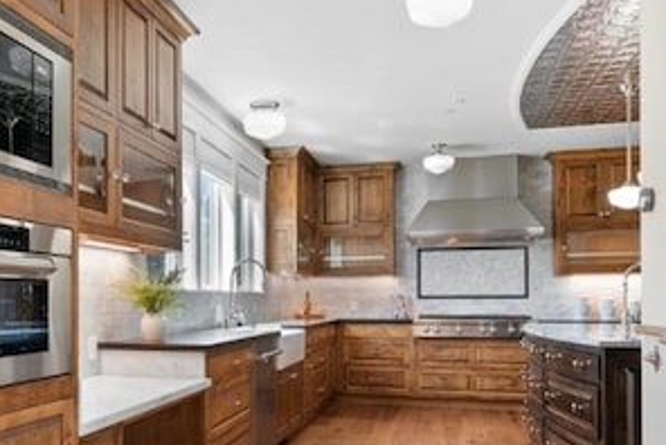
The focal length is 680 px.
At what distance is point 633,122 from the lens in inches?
253

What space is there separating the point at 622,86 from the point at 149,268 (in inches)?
134

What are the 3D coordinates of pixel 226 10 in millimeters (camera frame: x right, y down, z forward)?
(-568, -1085, 3536)

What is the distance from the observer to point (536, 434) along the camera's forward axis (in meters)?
4.82

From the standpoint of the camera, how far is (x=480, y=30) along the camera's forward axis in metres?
4.06

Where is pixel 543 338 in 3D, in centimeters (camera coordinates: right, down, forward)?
(127, 75, 455)

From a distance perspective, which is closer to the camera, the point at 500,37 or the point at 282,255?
the point at 500,37

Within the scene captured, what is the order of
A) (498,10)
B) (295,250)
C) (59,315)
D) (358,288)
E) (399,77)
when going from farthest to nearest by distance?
1. (358,288)
2. (295,250)
3. (399,77)
4. (498,10)
5. (59,315)

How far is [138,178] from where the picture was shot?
289 centimetres

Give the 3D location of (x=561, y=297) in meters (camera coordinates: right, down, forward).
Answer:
(2.32, 0.83, 7.72)

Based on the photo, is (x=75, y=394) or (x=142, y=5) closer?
(x=75, y=394)

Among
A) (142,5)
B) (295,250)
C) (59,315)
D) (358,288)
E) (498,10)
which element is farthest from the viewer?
(358,288)

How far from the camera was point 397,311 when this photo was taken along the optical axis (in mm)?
7898

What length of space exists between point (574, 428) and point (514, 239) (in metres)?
3.82

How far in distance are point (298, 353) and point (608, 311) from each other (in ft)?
12.1

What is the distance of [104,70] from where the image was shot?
8.45 ft

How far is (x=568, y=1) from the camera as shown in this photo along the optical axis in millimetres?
3704

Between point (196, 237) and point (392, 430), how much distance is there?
7.89 feet

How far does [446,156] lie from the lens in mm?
7085

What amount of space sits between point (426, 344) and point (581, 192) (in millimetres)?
2182

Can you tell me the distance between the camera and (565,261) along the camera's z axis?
756 cm

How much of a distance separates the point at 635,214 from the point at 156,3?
5.98 meters

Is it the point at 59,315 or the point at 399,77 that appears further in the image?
the point at 399,77
